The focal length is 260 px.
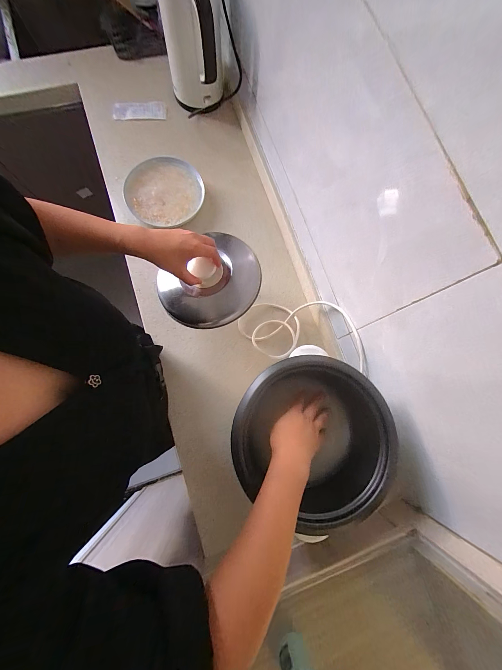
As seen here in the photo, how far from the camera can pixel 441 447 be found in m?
0.376

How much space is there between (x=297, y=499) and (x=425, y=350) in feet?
0.823

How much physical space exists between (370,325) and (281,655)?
500 mm

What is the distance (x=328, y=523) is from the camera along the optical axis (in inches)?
14.14

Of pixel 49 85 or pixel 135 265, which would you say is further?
pixel 49 85

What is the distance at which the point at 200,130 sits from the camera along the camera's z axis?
75.0 centimetres

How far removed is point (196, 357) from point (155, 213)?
1.228ft

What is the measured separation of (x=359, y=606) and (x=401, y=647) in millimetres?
78

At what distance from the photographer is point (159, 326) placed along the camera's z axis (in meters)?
0.608

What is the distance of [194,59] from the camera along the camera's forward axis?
24.69 inches

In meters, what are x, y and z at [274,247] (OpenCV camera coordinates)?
(0.060, -0.225, 0.665)

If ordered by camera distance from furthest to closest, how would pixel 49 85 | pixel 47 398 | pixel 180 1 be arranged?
pixel 49 85, pixel 180 1, pixel 47 398

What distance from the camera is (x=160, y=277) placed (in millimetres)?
606

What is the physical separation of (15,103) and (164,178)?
2.074 ft

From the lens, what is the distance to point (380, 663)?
1.275 ft

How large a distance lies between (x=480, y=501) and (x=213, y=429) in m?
0.453

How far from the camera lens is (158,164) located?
2.194 feet

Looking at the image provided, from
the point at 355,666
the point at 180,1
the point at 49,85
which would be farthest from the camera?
the point at 49,85

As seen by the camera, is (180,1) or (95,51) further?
(95,51)

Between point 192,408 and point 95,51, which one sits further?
point 95,51

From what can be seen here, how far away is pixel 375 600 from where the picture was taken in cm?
40.2

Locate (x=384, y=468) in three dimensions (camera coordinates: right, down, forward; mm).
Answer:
(194, 193, 374)

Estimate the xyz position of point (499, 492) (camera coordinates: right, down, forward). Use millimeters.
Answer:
(297, 188, 308)
